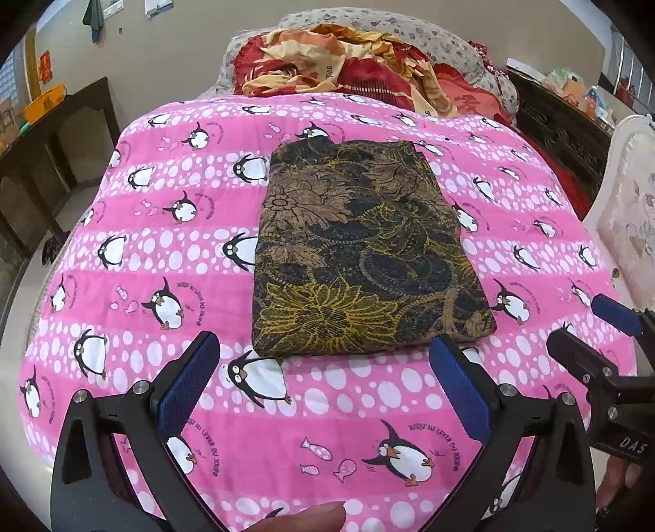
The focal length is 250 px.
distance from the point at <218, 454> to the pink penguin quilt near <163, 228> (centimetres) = 25.8
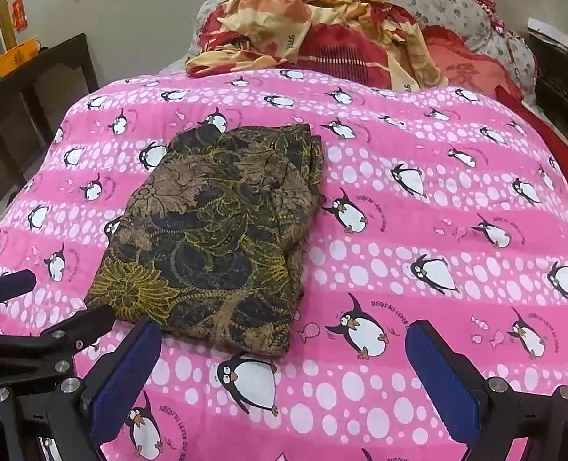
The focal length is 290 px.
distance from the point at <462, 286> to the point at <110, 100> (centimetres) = 65.2
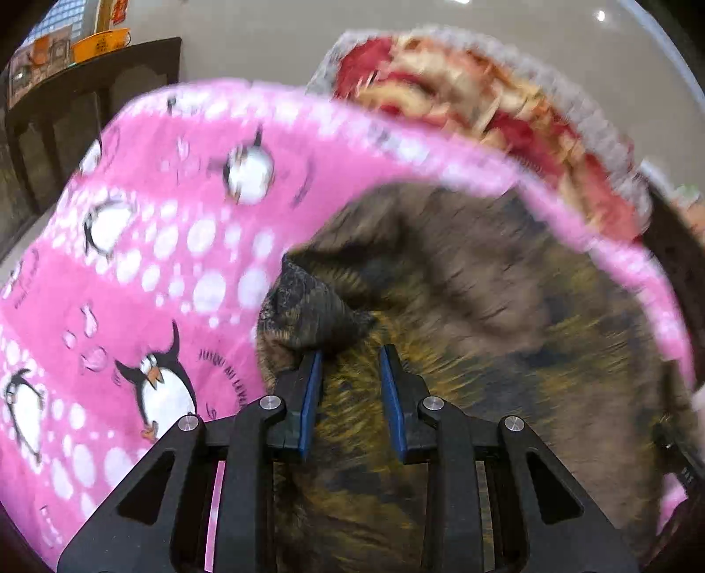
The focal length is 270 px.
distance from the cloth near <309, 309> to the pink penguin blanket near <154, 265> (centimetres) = 10.5
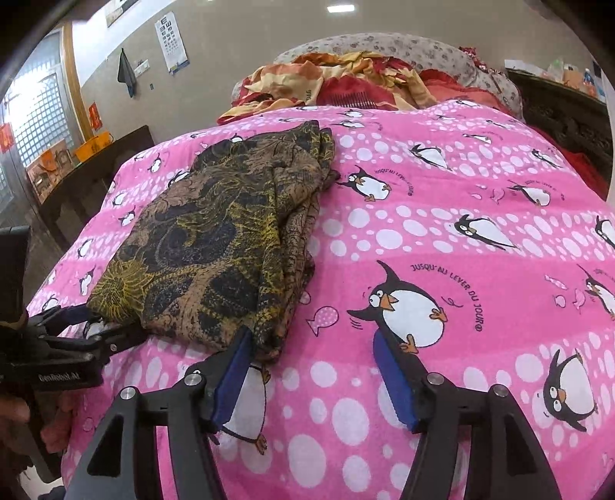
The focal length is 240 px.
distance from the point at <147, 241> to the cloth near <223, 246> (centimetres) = 11.0
